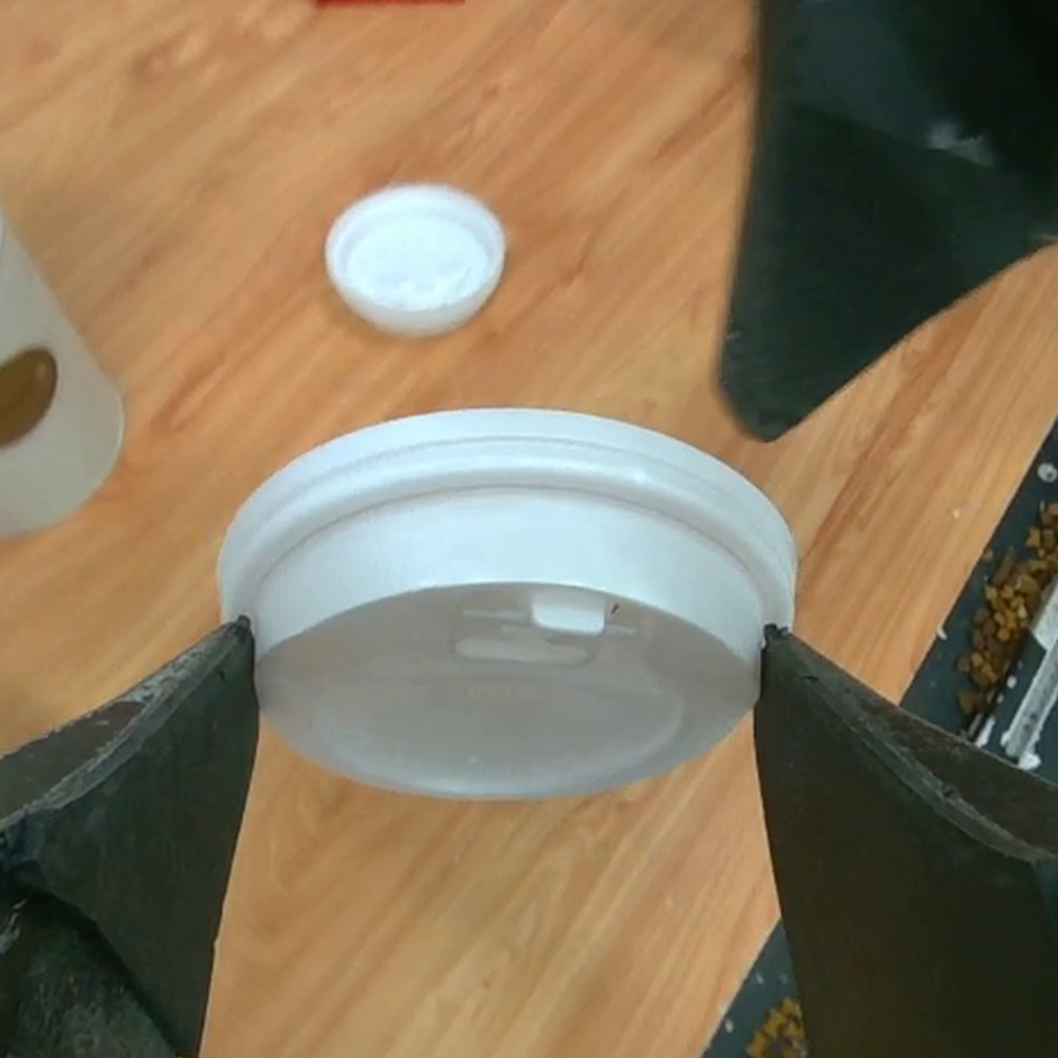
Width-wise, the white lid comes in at 0.080 metres.
